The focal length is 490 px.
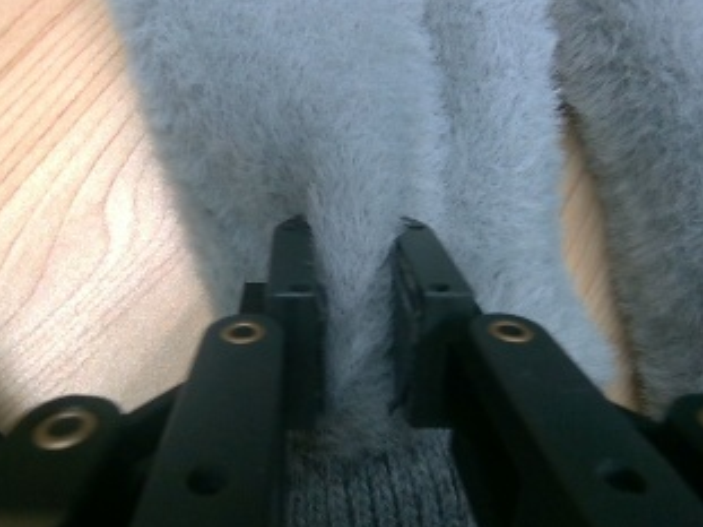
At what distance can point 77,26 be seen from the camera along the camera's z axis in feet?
0.436

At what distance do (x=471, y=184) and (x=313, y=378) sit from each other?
66 millimetres

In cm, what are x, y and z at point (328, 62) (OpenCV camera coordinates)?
(-0.6, -5.0, 12.2)

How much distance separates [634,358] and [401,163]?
0.069m

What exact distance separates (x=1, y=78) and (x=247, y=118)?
0.239 feet

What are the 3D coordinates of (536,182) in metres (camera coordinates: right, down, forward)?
(0.045, -0.020, 0.124)

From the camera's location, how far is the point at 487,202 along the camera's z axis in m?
0.120

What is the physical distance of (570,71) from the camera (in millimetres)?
123

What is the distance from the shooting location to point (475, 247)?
0.115 metres

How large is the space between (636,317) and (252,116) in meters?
0.098

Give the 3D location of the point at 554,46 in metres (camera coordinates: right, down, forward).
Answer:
(0.050, -0.054, 0.126)

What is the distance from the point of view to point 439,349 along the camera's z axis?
8.1cm

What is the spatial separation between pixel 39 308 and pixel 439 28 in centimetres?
12.6

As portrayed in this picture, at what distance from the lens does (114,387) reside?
0.108 meters

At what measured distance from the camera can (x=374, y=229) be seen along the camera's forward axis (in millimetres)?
104

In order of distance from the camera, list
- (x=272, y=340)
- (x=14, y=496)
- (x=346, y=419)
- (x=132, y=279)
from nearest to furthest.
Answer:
(x=14, y=496)
(x=272, y=340)
(x=346, y=419)
(x=132, y=279)

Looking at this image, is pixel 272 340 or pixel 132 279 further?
pixel 132 279

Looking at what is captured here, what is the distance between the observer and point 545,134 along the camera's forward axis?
0.127 metres

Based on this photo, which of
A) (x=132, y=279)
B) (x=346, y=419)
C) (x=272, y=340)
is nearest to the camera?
(x=272, y=340)

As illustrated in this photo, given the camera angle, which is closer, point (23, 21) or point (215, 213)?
point (215, 213)

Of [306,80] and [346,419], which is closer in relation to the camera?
[346,419]

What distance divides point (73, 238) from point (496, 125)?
0.110 meters

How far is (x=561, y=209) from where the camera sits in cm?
12.7
